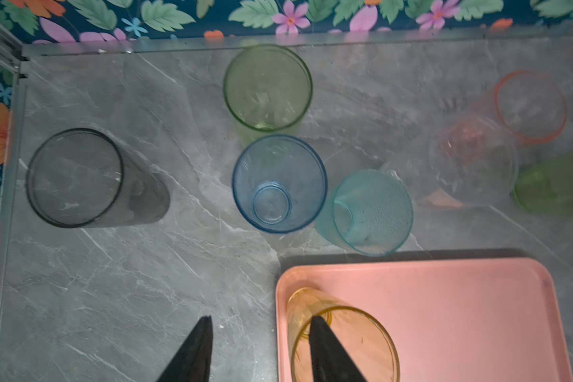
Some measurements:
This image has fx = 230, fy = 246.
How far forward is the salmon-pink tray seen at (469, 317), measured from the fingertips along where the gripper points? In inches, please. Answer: 5.8
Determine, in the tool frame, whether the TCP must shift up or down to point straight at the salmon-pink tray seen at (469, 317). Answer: down
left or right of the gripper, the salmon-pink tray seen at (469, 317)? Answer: right
